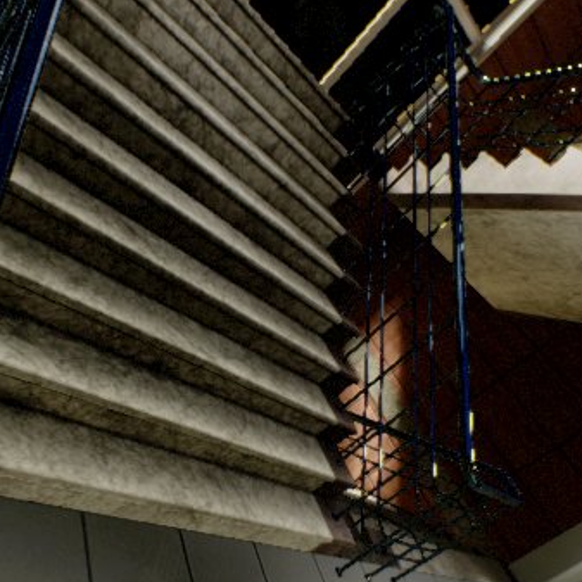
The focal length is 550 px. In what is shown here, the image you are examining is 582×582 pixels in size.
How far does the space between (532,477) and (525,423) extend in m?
0.59

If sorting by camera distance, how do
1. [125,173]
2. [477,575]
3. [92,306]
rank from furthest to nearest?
[477,575] > [125,173] > [92,306]

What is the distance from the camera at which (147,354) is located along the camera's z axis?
243 centimetres

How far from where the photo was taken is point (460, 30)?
734cm

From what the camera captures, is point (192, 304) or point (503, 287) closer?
point (192, 304)

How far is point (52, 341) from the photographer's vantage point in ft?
6.86

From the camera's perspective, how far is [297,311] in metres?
3.44

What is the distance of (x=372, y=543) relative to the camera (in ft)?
11.9

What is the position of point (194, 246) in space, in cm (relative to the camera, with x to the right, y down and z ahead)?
(-51, -21, 288)

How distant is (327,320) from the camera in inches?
141

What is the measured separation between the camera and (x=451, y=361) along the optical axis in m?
6.96

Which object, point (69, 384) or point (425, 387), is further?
point (425, 387)

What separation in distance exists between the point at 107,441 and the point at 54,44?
1.68 metres

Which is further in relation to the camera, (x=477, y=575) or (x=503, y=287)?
(x=503, y=287)

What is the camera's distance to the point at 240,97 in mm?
3420

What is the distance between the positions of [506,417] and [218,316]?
4.55 metres

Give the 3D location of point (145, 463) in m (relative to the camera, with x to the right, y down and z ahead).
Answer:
(-0.62, 0.74, 2.22)

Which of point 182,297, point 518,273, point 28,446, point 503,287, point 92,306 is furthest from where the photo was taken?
point 503,287

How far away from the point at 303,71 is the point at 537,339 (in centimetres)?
410

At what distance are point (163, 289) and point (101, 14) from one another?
4.22 feet

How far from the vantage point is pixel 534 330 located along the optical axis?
6.50 metres

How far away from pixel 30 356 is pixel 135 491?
0.66m

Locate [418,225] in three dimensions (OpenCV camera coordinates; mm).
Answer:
(1157, -555, 5387)
